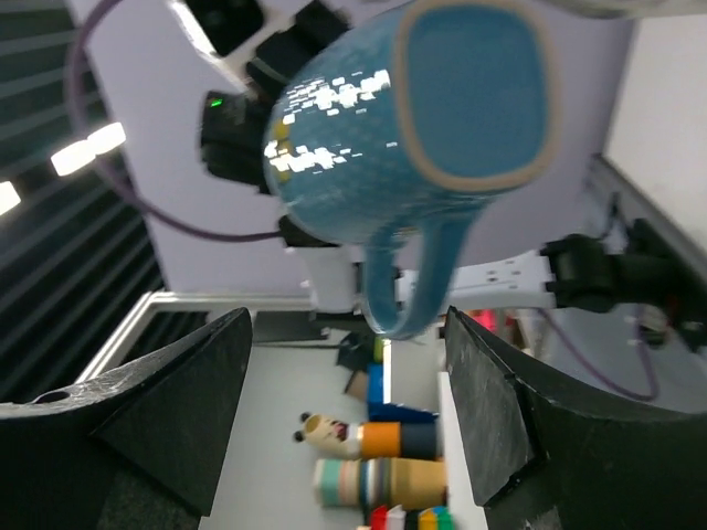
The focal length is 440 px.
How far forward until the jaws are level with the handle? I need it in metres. 0.006 metres
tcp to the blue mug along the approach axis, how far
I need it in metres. 0.013 metres
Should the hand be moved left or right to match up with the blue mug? Right
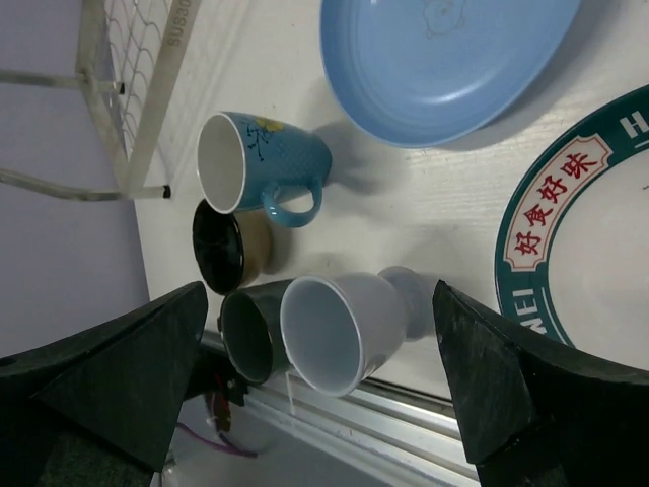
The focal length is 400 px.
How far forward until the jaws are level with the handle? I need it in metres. 0.129 metres
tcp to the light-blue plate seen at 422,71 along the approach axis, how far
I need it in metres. 0.199 metres
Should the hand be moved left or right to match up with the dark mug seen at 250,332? Left
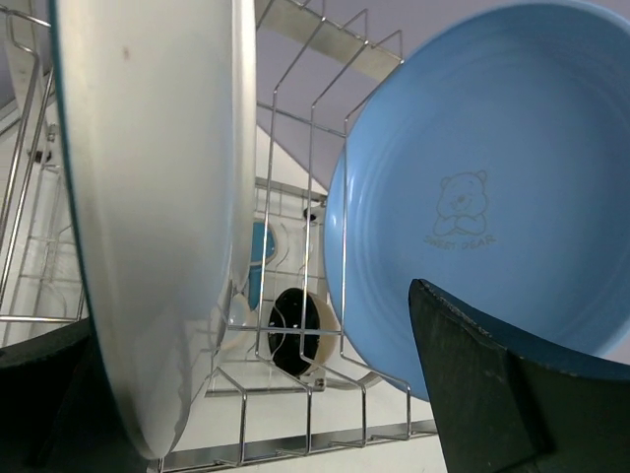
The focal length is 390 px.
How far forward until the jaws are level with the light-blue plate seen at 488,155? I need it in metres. 0.087 metres
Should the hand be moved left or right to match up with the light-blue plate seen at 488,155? Right
